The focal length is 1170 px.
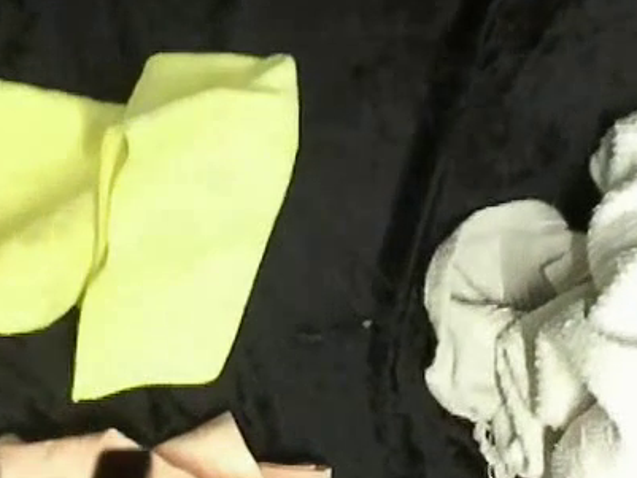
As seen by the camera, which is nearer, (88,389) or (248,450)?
(88,389)

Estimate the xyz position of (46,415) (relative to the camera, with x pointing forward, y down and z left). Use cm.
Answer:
(57.2, 8.8, 13.6)

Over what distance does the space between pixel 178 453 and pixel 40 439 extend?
7.0 cm

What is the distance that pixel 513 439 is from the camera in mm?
579

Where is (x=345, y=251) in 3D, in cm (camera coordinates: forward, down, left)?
(58.2, 0.7, -1.3)

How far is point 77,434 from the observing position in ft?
1.90

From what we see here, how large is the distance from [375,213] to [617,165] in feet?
0.38

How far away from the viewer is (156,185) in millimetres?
507

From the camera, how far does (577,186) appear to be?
0.60 meters

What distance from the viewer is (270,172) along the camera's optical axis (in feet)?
1.73

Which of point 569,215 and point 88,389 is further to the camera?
point 569,215

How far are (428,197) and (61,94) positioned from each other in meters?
0.18

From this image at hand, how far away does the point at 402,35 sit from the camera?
55.3cm

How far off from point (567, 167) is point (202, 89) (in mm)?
194

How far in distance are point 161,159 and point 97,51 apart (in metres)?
0.06

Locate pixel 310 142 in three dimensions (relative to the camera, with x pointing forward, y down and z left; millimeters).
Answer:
(560, -46, 4)

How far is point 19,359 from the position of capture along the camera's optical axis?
56.0 centimetres

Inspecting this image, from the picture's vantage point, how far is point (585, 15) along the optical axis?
0.57m

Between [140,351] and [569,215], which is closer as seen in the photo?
[140,351]

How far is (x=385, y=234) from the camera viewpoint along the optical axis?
583 millimetres

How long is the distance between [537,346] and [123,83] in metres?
0.23
